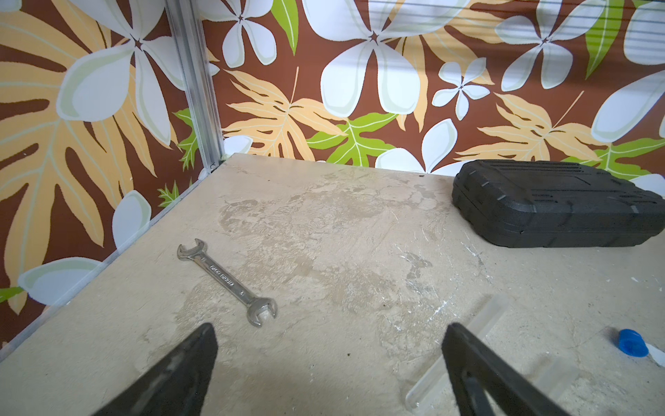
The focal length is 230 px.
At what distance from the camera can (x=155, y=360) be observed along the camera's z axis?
0.619 ft

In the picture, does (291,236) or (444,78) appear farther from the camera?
(444,78)

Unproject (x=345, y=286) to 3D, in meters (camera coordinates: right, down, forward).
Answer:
(0.015, 0.084, 0.256)

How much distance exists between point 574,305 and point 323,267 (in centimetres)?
27.7

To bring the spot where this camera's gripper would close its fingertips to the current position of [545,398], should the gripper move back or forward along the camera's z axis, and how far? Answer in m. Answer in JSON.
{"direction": "back", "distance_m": 0.034}

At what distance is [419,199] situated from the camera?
1.335 ft

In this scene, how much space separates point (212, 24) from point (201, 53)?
0.164ft

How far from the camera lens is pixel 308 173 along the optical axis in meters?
0.462

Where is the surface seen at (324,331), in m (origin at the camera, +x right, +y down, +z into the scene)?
(-0.007, 0.109, 0.215)

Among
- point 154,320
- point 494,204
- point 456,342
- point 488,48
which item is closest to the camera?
point 456,342

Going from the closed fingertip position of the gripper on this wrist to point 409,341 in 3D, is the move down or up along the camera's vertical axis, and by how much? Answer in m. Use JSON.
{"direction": "down", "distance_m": 0.066}

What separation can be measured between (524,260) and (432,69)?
32.0 cm

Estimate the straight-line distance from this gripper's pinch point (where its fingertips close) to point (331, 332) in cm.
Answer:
13.4

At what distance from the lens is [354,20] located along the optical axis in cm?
38.6

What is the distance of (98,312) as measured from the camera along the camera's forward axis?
21.6cm

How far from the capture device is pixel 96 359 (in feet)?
0.613

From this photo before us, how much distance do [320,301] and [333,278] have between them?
3.2cm

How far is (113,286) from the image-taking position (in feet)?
0.783

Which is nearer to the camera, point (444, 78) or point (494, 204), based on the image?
point (494, 204)

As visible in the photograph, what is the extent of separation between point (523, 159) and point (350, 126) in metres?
0.359

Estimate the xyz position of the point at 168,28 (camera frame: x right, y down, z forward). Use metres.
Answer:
(-0.265, -0.269, 0.379)

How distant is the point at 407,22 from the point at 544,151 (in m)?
0.360

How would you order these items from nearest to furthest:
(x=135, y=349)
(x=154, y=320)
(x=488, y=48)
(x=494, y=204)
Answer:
(x=135, y=349)
(x=154, y=320)
(x=494, y=204)
(x=488, y=48)

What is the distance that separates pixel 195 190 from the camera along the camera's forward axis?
15.25 inches

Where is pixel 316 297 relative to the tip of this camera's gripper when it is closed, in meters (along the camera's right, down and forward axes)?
(-0.015, 0.040, 0.148)

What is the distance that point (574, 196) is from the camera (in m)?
0.305

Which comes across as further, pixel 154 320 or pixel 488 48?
pixel 488 48
